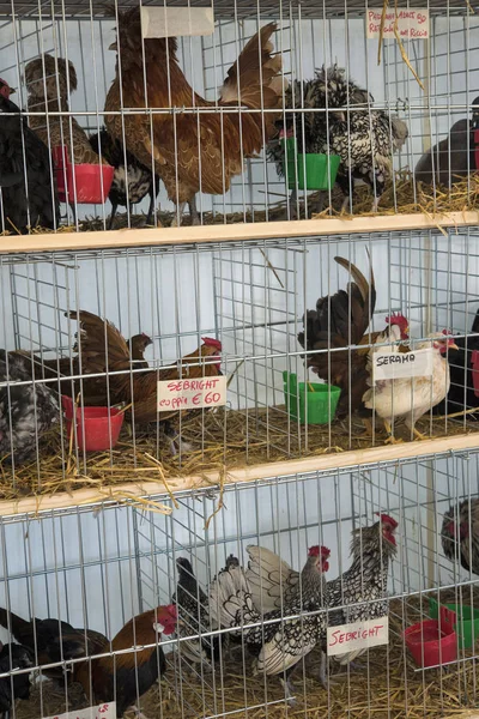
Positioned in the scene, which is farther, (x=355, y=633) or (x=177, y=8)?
(x=355, y=633)

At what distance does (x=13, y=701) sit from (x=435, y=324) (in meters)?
1.56

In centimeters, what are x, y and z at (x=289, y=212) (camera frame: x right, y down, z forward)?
(10, -30, 202)

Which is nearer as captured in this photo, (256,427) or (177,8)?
(177,8)

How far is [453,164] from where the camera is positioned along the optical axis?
240cm

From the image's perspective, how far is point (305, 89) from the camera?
217 cm

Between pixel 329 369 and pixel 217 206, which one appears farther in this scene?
pixel 217 206

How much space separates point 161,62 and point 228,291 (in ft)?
2.58

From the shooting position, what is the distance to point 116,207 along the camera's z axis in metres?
2.26

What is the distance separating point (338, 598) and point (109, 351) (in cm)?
83

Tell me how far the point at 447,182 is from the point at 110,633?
1.42 m

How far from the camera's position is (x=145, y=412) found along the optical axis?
2035 millimetres

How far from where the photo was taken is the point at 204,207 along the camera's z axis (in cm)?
255

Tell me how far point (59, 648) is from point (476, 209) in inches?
52.1

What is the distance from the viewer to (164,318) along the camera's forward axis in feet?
8.42

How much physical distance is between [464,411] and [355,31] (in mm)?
1090

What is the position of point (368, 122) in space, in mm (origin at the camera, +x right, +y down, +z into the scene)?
(282, -517, 2146)

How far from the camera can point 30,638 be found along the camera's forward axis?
2.18 meters

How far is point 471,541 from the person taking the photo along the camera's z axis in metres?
2.61

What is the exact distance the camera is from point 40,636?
7.11ft

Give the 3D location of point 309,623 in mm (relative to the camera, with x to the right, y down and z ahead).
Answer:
(160, 603, 2242)
